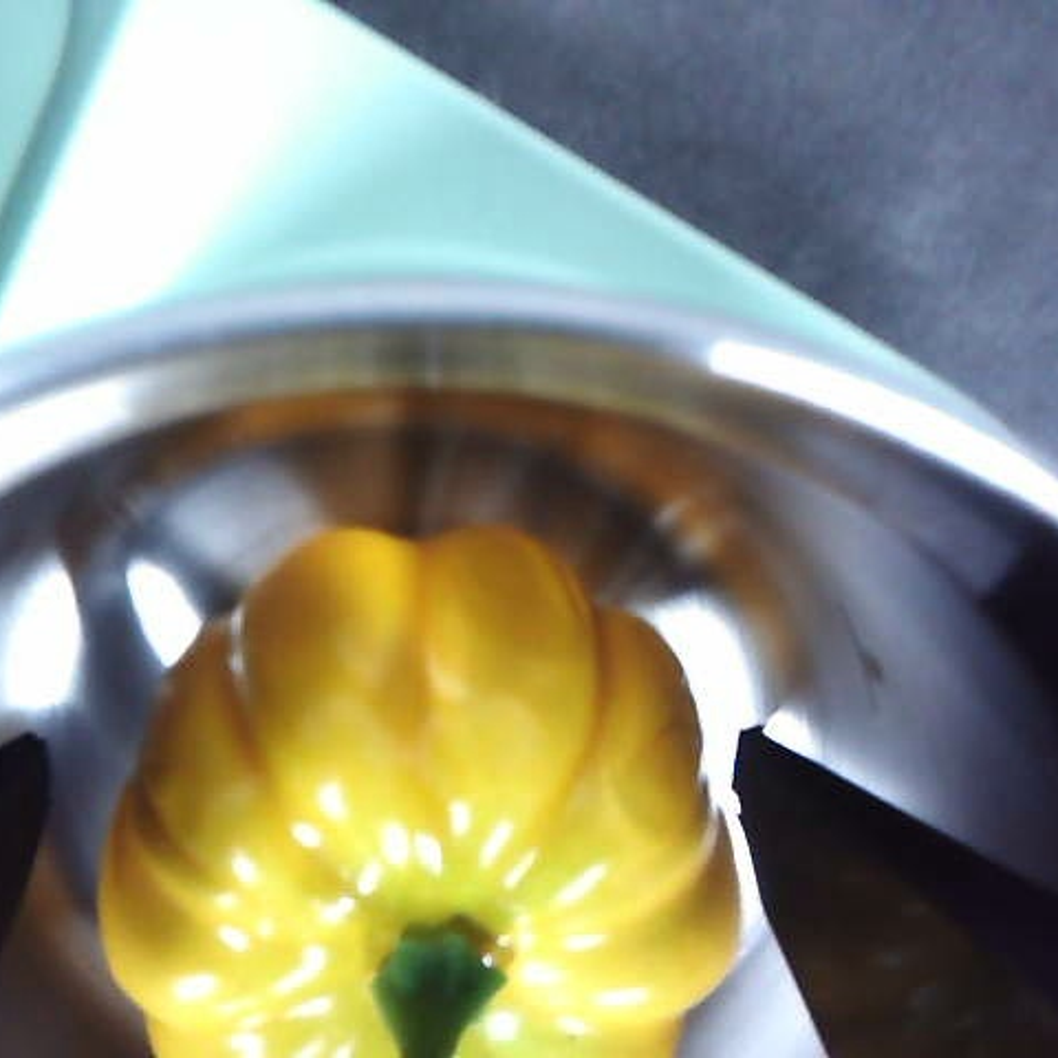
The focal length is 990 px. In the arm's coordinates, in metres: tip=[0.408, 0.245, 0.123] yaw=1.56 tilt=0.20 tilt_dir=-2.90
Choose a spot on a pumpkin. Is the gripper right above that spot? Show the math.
Pumpkin: at (428, 827)
Where the gripper would land: (398, 764)
Offset right in the picture: about 0.004 m
Offset up in the picture: about 0.004 m
Picture right, in the arm's axes = (cos(yaw), sin(yaw)) = (cos(1.56), sin(1.56)) = (0.011, 1.000)
Picture up, in the arm's axes = (-sin(yaw), cos(yaw)) = (-1.000, 0.011)
Move = offset right * picture right + offset up * picture up = 0.004 * (0.011, 1.000) + 0.004 * (-1.000, 0.011) = (-0.004, 0.004) m
Target = tip + move = (0.408, 0.245) + (-0.004, 0.004) = (0.404, 0.249) m
Distance to move = sqrt((-0.004)^2 + 0.004^2) = 0.006 m
Lined up (within 0.02 m)? 0.006 < 0.02, so yes
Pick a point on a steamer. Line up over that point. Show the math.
Steamer: at (395, 422)
Where the gripper would land: (398, 764)
Offset right in the picture: about -0.003 m
Offset up in the picture: about 0.039 m
Picture right, in the arm's axes = (cos(yaw), sin(yaw)) = (cos(1.56), sin(1.56)) = (0.011, 1.000)
Picture up, in the arm's axes = (-sin(yaw), cos(yaw)) = (-1.000, 0.011)
Move = offset right * picture right + offset up * picture up = -0.003 * (0.011, 1.000) + 0.039 * (-1.000, 0.011) = (-0.039, -0.003) m
Target = tip + move = (0.408, 0.245) + (-0.039, -0.003) = (0.369, 0.242) m
Distance to move = sqrt((-0.039)^2 + (-0.003)^2) = 0.039 m
Lined up already (within 0.02 m)? 0.039 >= 0.02, so no
